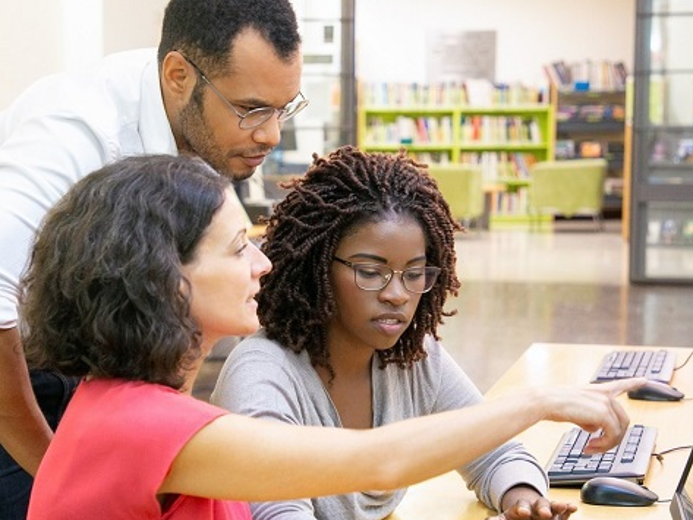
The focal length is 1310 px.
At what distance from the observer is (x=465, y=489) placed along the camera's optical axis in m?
2.26

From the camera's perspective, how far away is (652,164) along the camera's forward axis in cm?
956

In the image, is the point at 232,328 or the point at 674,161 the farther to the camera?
the point at 674,161

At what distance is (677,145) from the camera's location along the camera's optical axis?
9.49 m

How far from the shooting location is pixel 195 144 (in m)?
1.97

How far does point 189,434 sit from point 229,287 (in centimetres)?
22

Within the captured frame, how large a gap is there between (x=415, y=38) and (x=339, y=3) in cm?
475

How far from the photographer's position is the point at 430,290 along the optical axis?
2.16 meters

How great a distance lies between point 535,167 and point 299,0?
4444 mm

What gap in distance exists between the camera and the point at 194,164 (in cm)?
148

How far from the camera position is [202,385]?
6012 millimetres

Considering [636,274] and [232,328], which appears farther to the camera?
[636,274]

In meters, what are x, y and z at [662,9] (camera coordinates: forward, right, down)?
(9.42, 2.27, -1.80)

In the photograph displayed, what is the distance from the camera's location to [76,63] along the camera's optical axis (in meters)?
6.17

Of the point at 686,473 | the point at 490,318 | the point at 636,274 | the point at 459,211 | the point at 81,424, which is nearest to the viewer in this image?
the point at 81,424

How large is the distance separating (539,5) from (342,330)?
1327 cm

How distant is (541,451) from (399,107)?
12458 millimetres

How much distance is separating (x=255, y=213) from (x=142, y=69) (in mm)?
5022

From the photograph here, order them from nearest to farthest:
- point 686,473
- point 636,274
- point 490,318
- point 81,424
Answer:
point 81,424 < point 686,473 < point 490,318 < point 636,274

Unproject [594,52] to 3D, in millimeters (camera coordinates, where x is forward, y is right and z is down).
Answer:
(14774, 2787, -2342)

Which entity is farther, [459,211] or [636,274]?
[459,211]

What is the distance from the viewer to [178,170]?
4.73 ft

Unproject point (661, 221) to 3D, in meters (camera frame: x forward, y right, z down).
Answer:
(9.63, 2.31, -0.28)
